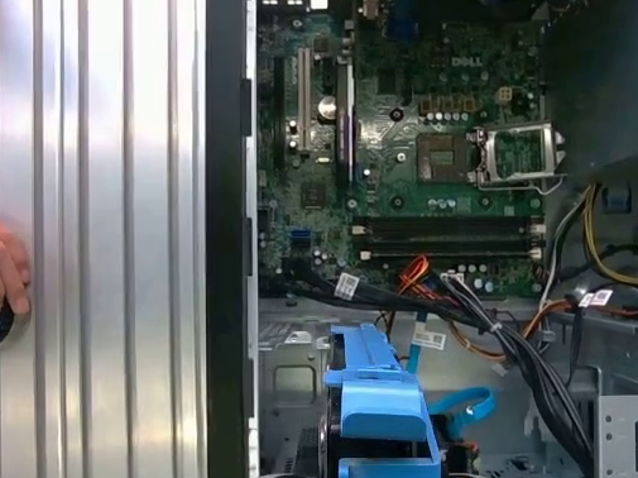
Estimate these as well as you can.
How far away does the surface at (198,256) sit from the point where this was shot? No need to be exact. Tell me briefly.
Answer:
Maybe 0.44 m.
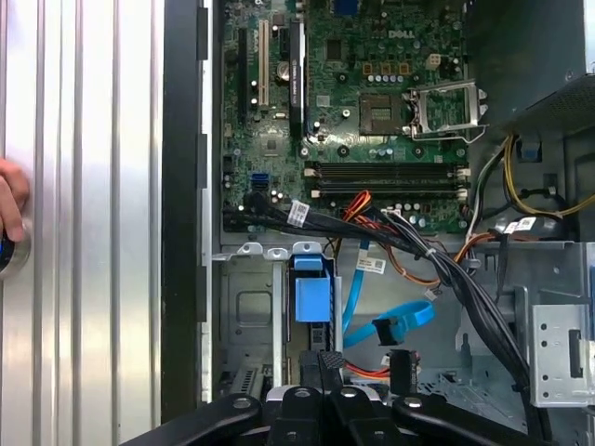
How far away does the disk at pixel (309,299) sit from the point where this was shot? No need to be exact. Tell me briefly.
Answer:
Maybe 0.22 m.
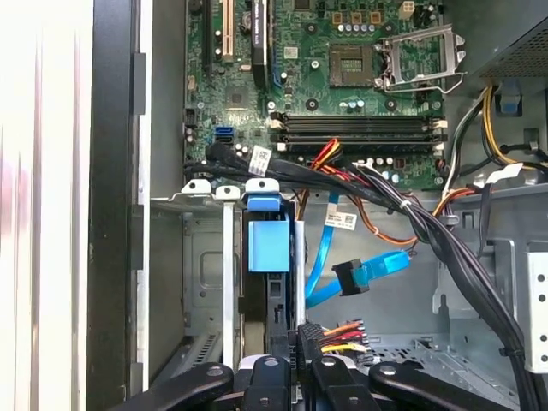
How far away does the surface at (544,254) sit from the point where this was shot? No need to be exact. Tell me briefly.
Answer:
Maybe 0.17 m.
